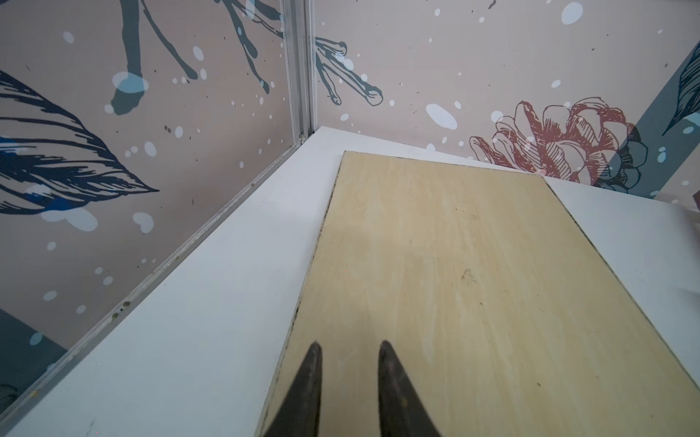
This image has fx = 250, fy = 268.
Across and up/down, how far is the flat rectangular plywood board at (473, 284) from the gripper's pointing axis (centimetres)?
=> Move 11.6 cm to the right and 7.0 cm down.
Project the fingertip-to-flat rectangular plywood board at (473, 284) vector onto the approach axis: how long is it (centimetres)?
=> About 11.4 cm along the axis.
